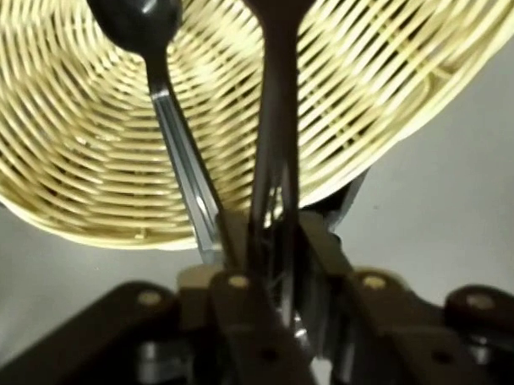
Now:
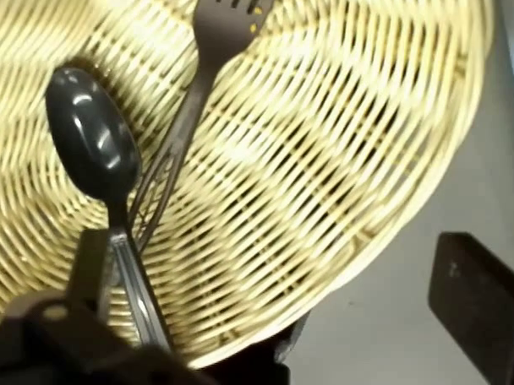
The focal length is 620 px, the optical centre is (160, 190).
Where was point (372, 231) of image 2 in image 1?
[452, 66]
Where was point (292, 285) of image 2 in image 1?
[353, 138]
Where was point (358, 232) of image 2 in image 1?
[434, 69]
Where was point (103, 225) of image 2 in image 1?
[137, 85]
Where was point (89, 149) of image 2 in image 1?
out of view
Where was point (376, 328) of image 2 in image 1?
[401, 232]
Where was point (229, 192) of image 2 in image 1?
hidden
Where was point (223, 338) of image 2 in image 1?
hidden
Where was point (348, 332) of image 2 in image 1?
[373, 236]
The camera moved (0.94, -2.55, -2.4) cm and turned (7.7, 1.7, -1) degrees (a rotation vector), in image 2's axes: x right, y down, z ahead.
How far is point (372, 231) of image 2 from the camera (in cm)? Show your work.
In image 1: (452, 66)
Lens distortion: small
Without the rotation = (452, 66) rotated by (-7.7, -1.7, 1) degrees = (426, 157)
Disparity in y = 157 - 231 = -74 px
Pixels from centre = 157 - 190 = -33 px
Depth = (focal length * move down - pixels from centre * move ahead) / disparity = (620 * (-2.55) - (-33) * (-2.4)) / (-74) = (-1581 - 79.2) / (-74) = -1660.2 / (-74) = 22.4 cm
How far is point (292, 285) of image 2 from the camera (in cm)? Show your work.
In image 1: (353, 138)
Lens distortion: small
Without the rotation = (353, 138) rotated by (-7.7, -1.7, 1) degrees = (333, 225)
Disparity in y = 225 - 285 = -60 px
Pixels from centre = 225 - 190 = 35 px
Depth = (focal length * move down - pixels from centre * move ahead) / disparity = (620 * (-2.55) - 35 * (-2.4)) / (-60) = (-1581 - (-84)) / (-60) = -1497 / (-60) = 24.9 cm
